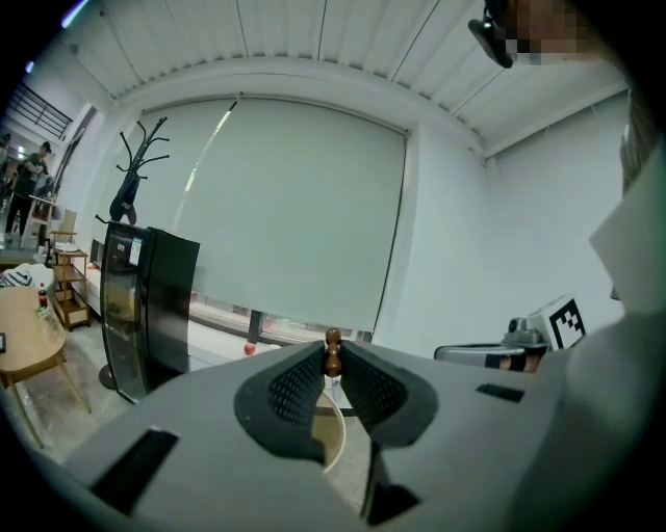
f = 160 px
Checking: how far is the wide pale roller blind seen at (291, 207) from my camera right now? 105.7 cm.
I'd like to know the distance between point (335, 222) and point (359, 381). 109.6 cm.
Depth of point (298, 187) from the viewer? 106.5 cm.
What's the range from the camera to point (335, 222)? 110.8 cm.
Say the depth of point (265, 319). 124.2 cm.
